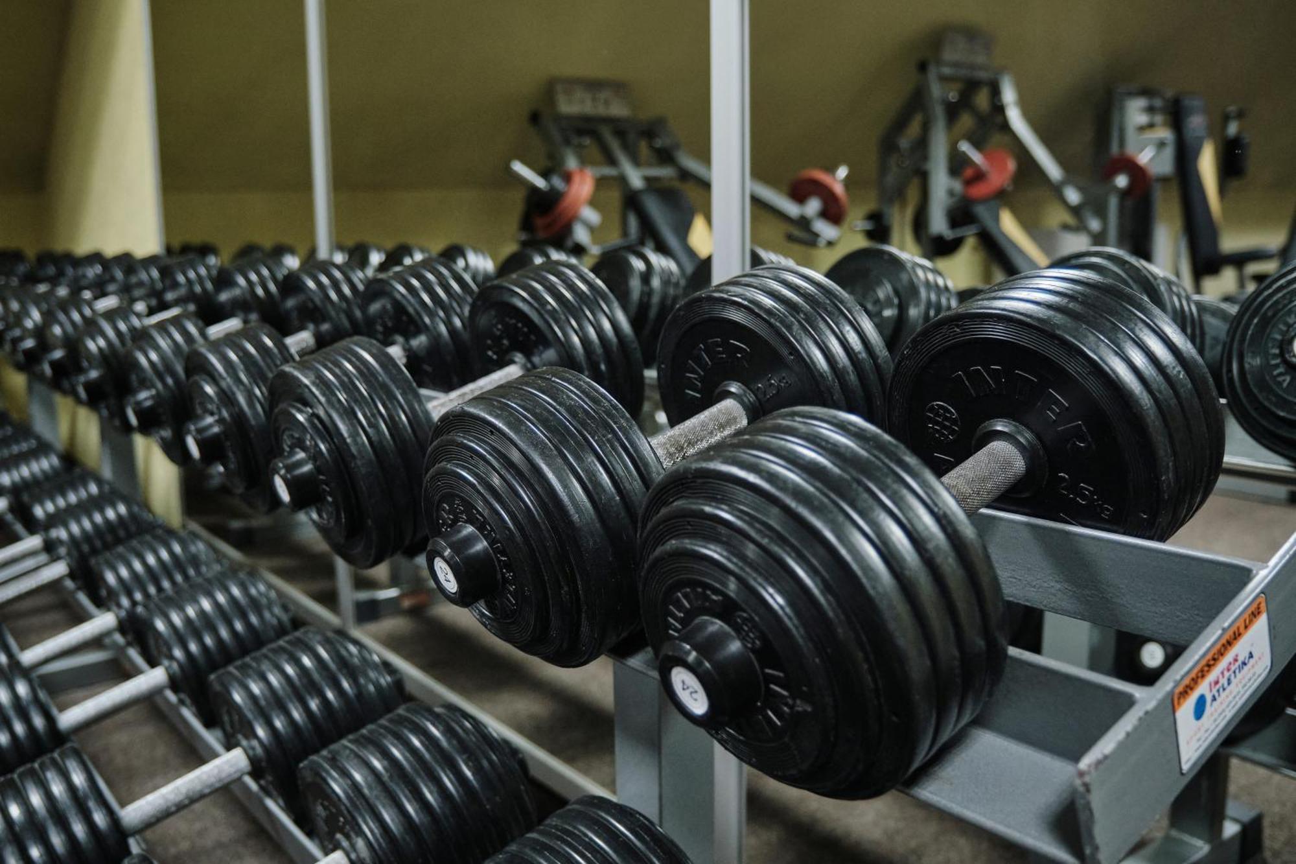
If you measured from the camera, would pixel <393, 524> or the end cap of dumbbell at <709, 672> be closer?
The end cap of dumbbell at <709, 672>
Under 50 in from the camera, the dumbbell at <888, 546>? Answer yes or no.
Yes
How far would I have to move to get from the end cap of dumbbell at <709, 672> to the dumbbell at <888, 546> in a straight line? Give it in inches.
Roughly 4.5 in
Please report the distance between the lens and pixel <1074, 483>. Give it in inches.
Roughly 34.3 in
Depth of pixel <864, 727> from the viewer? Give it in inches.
Roughly 28.0 in
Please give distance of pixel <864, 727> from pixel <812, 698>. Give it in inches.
Roughly 1.2 in
